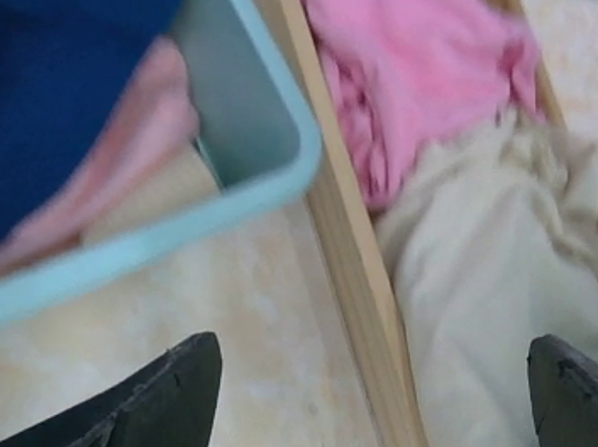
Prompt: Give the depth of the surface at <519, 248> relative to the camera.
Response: About 17.6 inches

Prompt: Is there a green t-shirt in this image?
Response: No

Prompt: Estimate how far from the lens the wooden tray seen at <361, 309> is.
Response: About 17.5 inches

